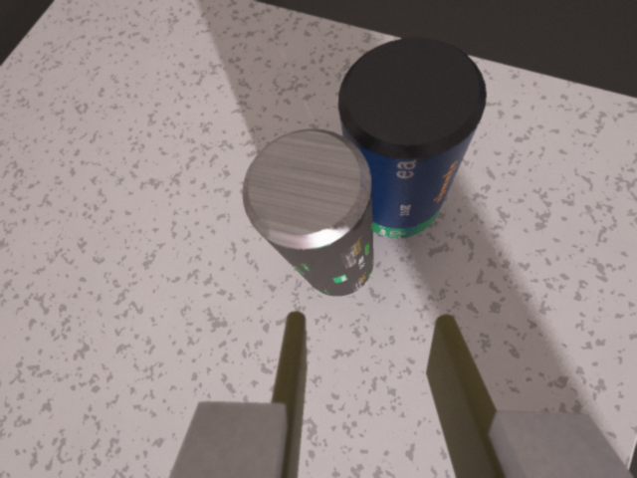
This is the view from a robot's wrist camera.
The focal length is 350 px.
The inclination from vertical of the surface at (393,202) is 0°.
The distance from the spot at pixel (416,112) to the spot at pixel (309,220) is 3 inches.
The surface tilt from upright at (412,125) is 90°.
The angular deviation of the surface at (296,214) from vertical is 90°.
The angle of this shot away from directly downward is 20°.
